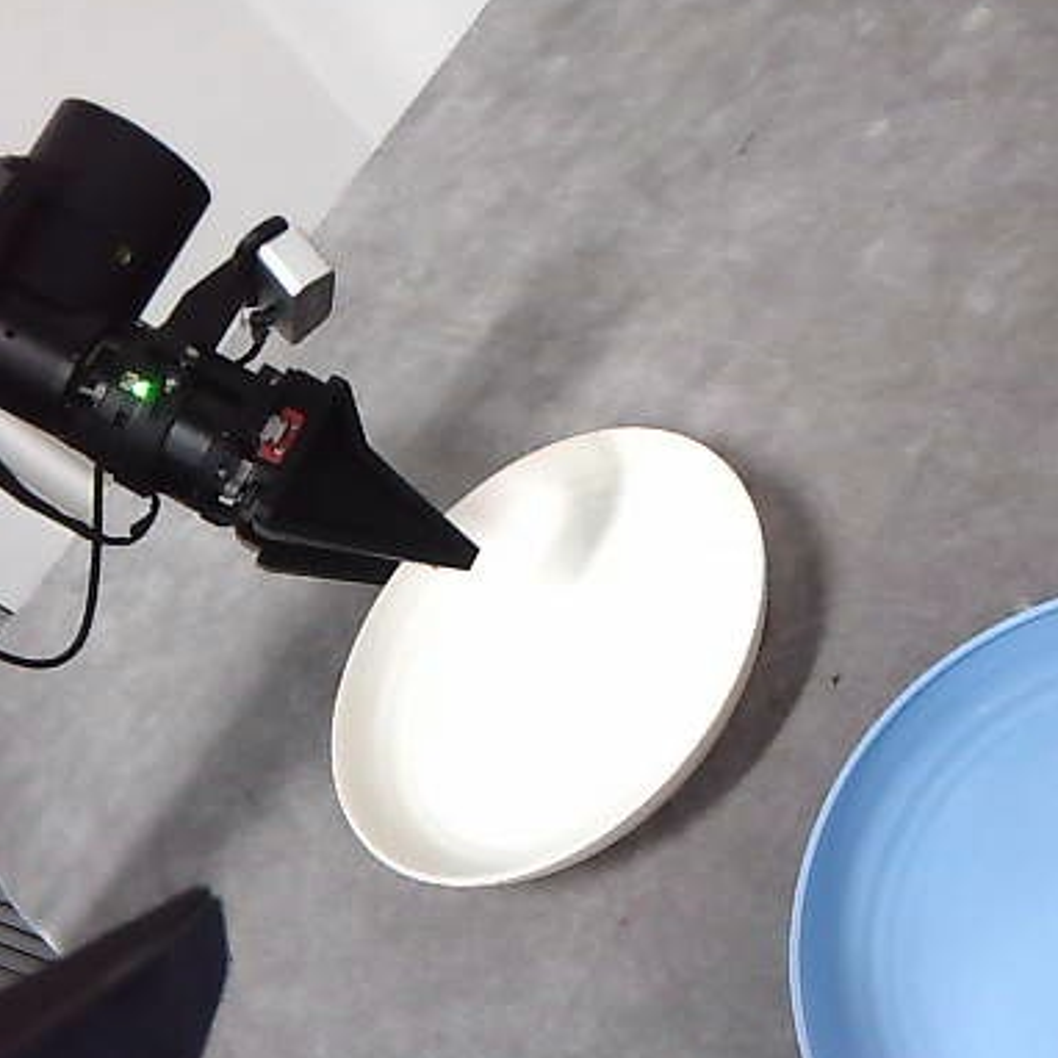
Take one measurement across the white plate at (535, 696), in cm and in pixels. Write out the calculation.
Physical span ≈ 19.3 cm
Edges: (381, 860), (723, 464)
Span in pixels = √((723 - 381)² + (860 - 464)²) = 523 px
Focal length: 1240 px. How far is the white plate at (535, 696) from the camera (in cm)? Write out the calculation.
Distance = focal length · physical span / span in pixels = 1240 · 19.3 / 523 = 45.8 cm
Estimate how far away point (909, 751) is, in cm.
37.2
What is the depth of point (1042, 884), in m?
0.349
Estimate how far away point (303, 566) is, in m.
0.474
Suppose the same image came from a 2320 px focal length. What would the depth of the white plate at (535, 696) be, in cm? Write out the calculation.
Distance = focal length · physical span / span in pixels = 2320 · 19.3 / 523 = 85.6 cm
